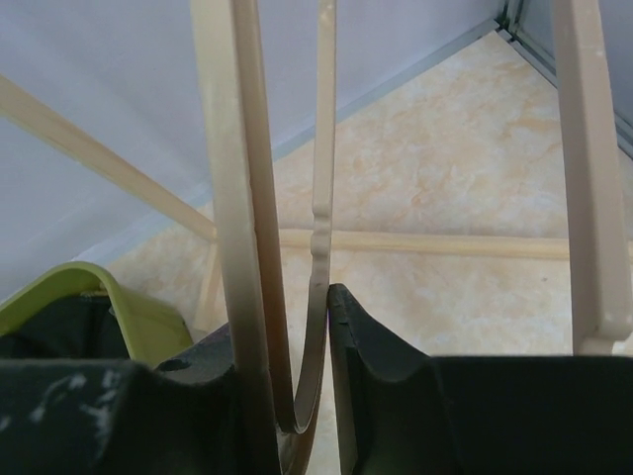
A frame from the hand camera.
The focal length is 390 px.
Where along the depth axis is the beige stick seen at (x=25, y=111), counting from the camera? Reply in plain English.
Somewhere near 11.6 inches.
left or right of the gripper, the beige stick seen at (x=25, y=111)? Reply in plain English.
That's left.
